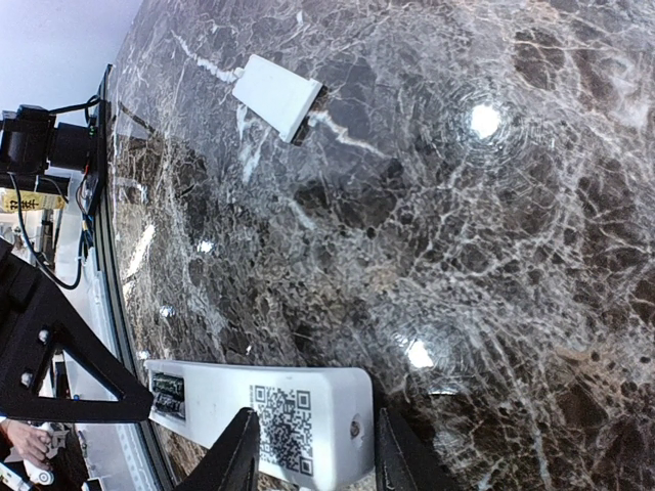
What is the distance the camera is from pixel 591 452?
5.6 cm

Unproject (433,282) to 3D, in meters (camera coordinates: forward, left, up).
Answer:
(0.091, -0.031, -0.010)

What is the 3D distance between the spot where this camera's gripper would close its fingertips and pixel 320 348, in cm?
2.9

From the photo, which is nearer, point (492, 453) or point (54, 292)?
point (492, 453)

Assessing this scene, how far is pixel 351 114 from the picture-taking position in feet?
0.373

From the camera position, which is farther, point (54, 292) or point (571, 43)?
point (54, 292)

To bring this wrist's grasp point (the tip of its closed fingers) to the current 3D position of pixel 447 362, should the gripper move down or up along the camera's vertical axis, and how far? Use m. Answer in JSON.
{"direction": "up", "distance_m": 0.021}

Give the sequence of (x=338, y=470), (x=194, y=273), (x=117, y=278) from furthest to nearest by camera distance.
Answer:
(x=117, y=278) → (x=194, y=273) → (x=338, y=470)

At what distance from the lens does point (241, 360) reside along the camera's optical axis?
0.483 feet

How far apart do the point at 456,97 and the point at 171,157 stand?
0.618ft

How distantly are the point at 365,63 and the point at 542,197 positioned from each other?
0.075 meters

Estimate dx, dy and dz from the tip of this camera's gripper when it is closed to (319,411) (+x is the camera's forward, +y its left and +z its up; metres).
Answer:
(-0.006, 0.000, 0.007)

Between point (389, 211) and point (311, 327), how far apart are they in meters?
0.049

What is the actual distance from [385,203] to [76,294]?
532 mm

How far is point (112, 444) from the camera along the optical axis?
31.1cm

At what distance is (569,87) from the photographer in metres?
0.066

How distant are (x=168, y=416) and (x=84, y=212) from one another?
359 millimetres

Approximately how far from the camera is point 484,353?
79 mm

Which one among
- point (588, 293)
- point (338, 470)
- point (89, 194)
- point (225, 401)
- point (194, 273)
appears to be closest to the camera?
point (588, 293)

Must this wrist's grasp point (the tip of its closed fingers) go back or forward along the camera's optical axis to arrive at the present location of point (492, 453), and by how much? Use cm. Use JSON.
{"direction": "back", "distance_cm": 2.1}

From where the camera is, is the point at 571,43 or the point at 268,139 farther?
the point at 268,139

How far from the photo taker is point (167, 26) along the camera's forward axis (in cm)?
27.4

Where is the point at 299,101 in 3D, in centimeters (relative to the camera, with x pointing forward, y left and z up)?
(12.8, 0.7, 5.6)

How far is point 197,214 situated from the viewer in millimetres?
182

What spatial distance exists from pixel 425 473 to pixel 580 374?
0.138ft

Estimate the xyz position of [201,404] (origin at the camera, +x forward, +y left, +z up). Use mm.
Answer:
(131, 49, -66)

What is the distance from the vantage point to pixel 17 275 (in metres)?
0.113
